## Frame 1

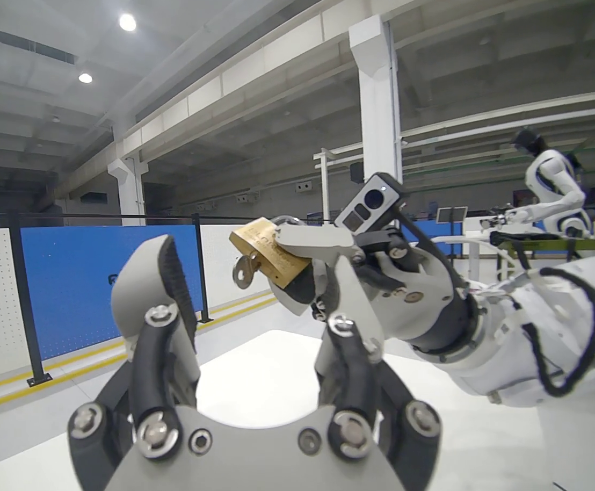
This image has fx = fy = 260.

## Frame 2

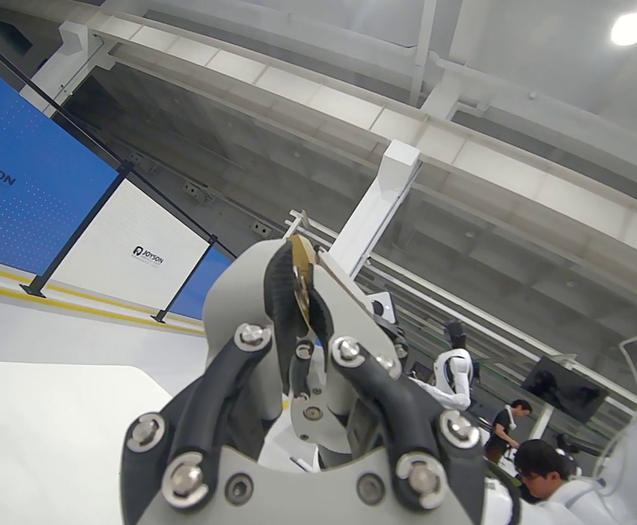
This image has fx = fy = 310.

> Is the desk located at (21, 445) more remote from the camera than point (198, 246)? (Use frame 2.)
No.
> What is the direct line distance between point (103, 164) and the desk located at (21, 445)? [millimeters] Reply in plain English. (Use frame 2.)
It's about 2307 millimeters.
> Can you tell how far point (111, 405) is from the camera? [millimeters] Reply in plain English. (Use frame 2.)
Point (111, 405) sits about 478 millimeters away.
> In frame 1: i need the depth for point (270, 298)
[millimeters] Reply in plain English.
Approximately 3453 millimeters.
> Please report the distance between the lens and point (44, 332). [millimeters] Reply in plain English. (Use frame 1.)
Depth: 1443 millimeters.
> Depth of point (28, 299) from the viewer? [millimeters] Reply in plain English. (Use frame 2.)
The camera is 1901 millimeters from point (28, 299).
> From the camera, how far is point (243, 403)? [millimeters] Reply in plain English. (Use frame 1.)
Close to 429 millimeters.
